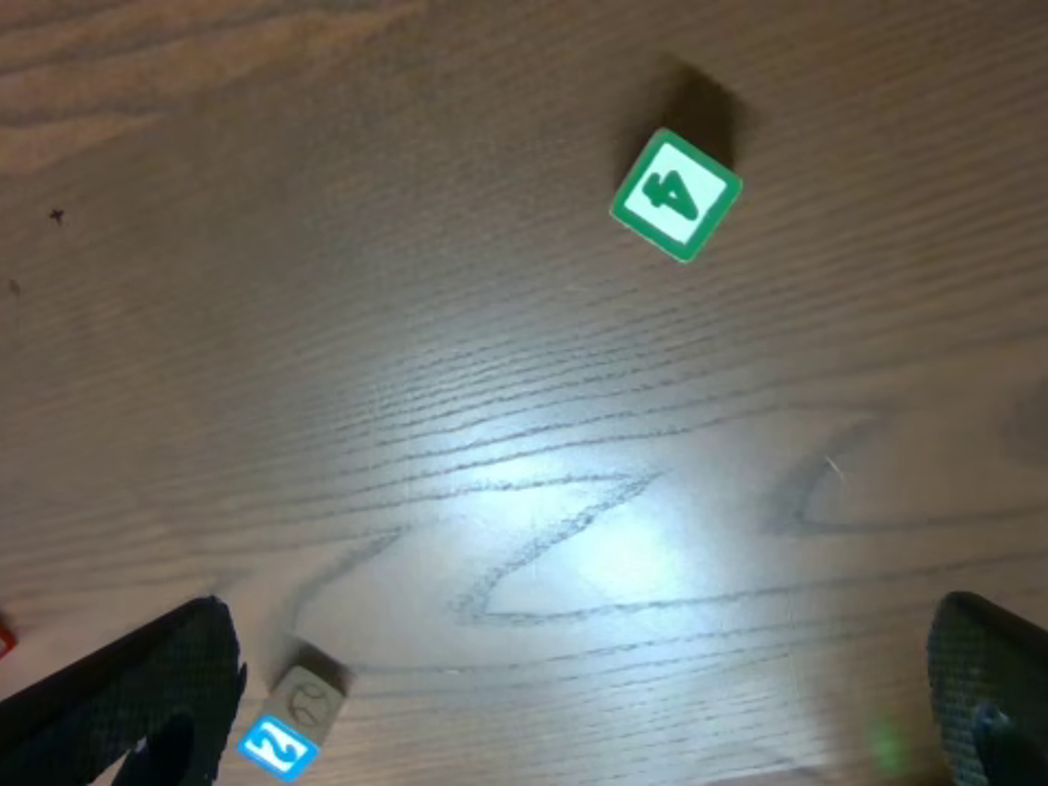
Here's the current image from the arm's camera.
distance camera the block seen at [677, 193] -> 20.9 cm
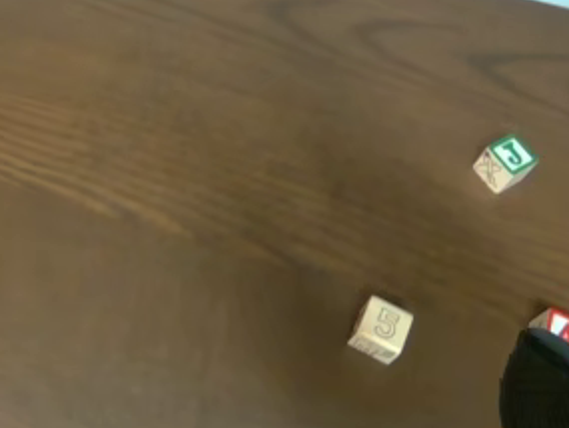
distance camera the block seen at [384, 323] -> 42.7 cm
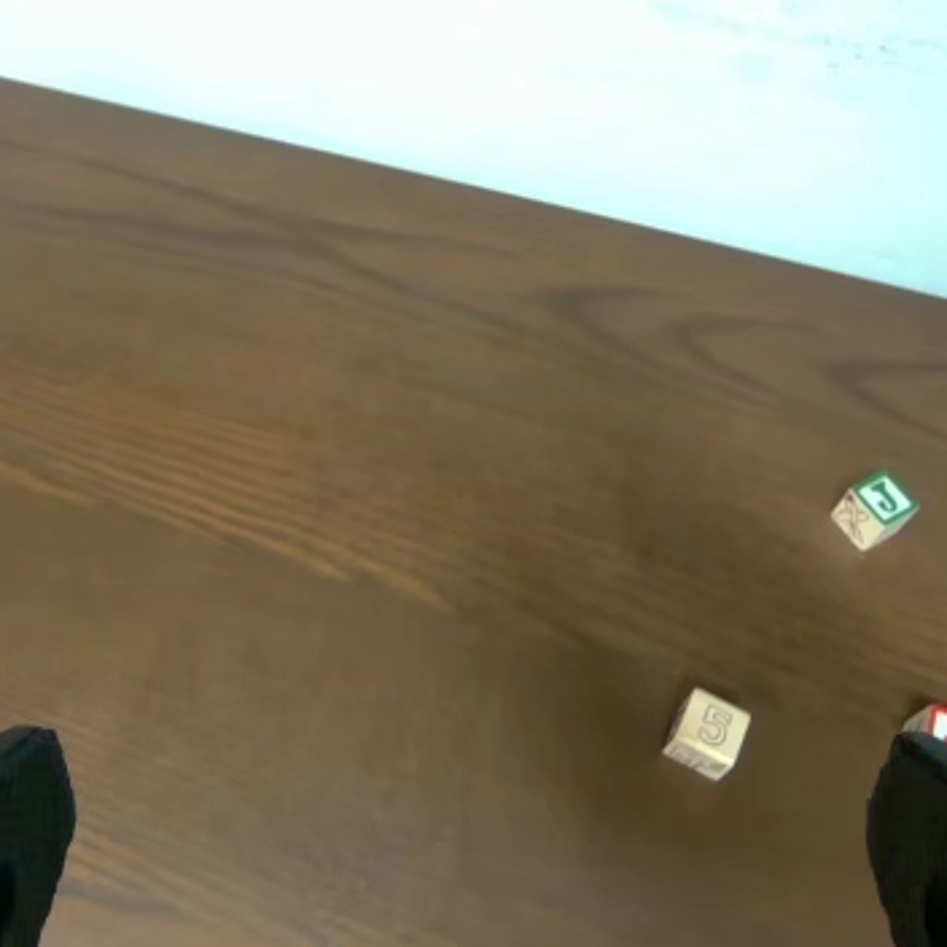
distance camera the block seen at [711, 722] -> 42.8 cm
